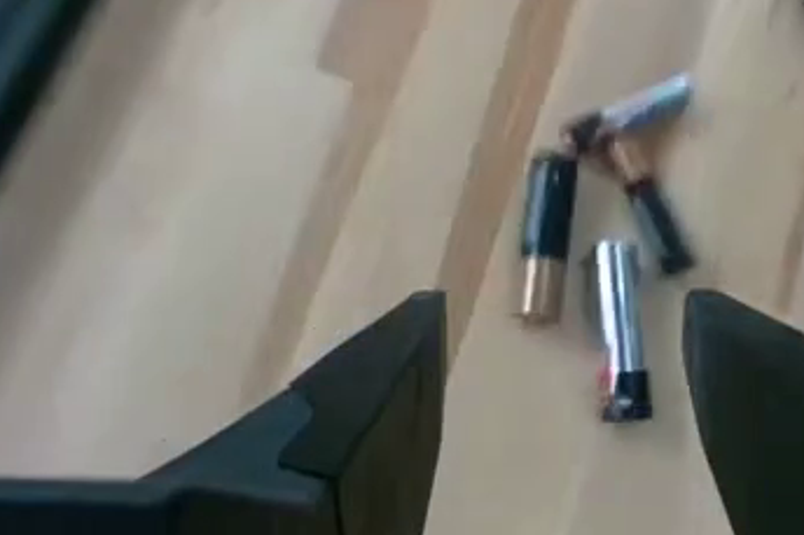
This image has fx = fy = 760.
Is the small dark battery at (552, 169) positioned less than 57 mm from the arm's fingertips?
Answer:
No
